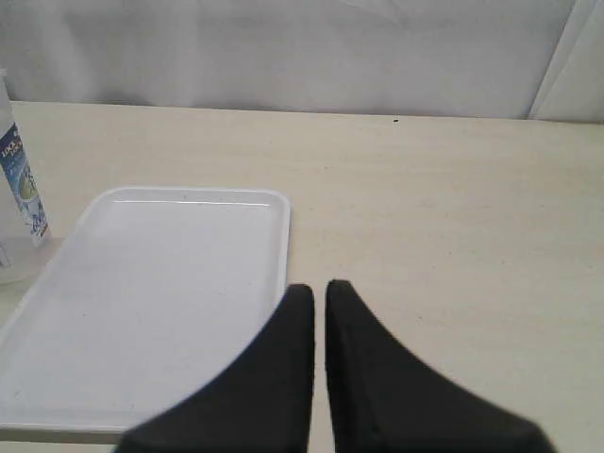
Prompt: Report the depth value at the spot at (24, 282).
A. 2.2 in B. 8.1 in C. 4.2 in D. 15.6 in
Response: D. 15.6 in

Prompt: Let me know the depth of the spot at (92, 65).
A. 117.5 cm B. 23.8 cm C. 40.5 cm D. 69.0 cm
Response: D. 69.0 cm

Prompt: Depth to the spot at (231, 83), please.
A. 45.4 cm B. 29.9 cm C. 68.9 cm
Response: C. 68.9 cm

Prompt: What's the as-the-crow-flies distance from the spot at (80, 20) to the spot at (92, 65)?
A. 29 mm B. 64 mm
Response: B. 64 mm

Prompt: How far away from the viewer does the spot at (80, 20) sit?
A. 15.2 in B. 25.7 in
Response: B. 25.7 in

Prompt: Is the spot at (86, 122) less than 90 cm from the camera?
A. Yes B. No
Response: A. Yes

